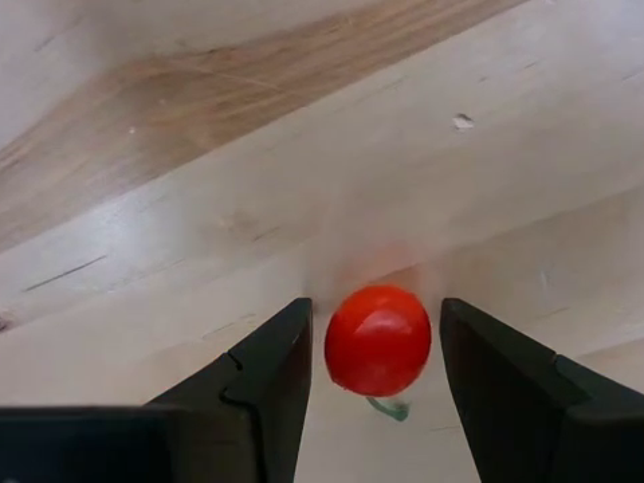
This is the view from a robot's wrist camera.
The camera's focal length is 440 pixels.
Q1. How far should the jaws open to grab the small red tomato @ <377, 341> in cm? Reply in plain English.
A1. The span of the small red tomato @ <377, 341> from edge to edge is 2.4 centimeters.

Q2. Give me the depth of the small red tomato @ <377, 341>. Report lengths in cm. Reply in plain English.
A2. Looking through the camera, the small red tomato @ <377, 341> is about 9.5 centimeters away.

